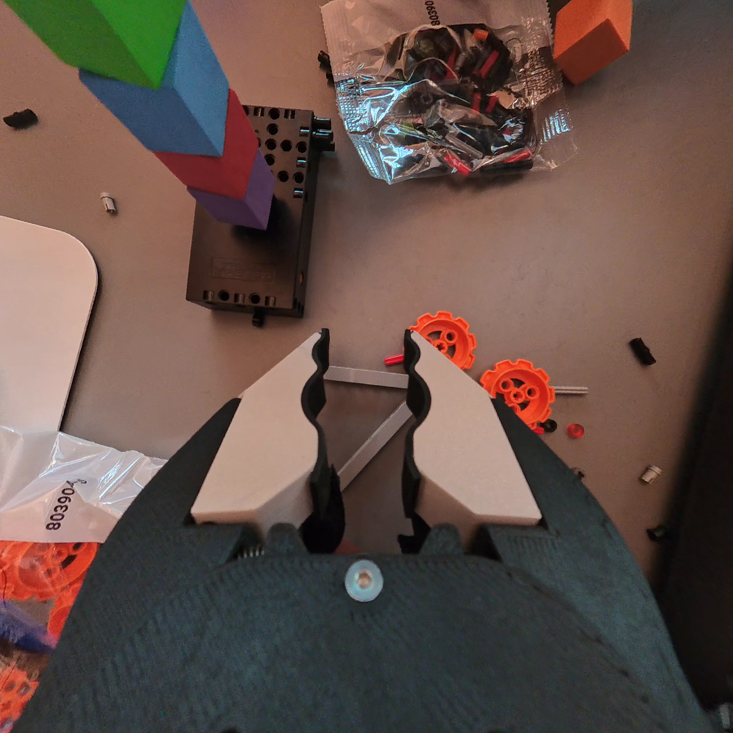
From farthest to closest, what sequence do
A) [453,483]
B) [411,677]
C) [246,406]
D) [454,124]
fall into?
[454,124] → [246,406] → [453,483] → [411,677]

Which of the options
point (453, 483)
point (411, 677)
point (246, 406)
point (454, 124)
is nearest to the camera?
point (411, 677)

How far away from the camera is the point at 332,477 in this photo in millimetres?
176

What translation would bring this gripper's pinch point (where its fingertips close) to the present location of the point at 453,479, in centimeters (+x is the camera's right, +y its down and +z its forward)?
(1.9, 4.1, -8.3)

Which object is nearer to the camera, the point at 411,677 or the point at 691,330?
the point at 411,677

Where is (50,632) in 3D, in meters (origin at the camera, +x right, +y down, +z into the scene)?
(-0.161, 0.136, 0.157)

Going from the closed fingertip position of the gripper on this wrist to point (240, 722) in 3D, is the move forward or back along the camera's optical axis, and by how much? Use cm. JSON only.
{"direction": "back", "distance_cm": 11.5}

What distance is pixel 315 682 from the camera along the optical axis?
40 millimetres

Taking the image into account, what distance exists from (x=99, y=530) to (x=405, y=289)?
200mm

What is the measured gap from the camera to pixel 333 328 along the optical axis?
18.2 cm

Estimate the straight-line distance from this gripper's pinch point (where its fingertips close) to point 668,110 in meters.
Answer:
0.22

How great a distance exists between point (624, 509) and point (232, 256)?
0.845ft

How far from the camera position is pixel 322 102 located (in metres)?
0.18

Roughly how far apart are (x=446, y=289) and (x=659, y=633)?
0.16 m

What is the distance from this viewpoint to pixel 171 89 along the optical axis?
78 mm

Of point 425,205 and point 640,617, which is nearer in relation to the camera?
point 640,617

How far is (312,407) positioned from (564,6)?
0.887 ft

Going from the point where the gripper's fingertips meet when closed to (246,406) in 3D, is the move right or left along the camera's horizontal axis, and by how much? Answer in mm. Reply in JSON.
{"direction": "left", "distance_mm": 35}

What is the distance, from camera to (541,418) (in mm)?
167

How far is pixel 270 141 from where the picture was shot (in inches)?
6.30

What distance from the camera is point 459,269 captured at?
0.592 ft

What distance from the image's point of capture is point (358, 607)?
0.05 m

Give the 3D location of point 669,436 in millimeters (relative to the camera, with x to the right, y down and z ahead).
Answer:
(173, 40, 176)

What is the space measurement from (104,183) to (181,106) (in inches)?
6.03

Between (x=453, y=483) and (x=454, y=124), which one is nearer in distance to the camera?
(x=453, y=483)

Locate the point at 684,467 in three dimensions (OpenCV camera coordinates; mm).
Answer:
(181, 58, 175)

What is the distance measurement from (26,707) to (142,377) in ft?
0.56
